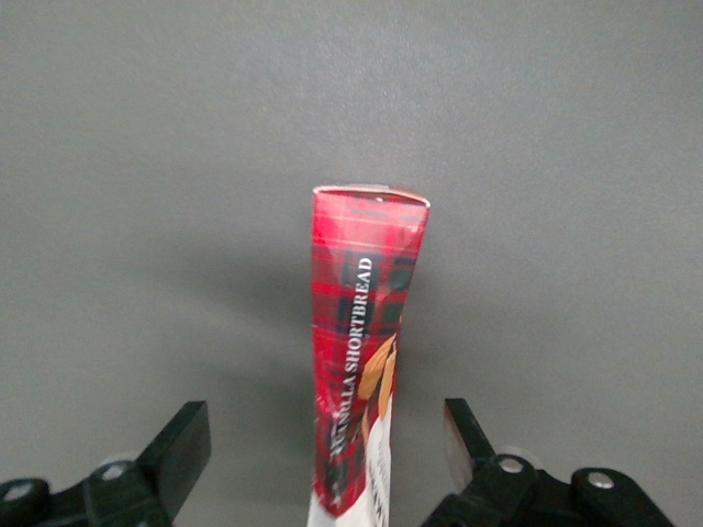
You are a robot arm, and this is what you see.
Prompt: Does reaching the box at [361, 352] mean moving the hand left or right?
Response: right

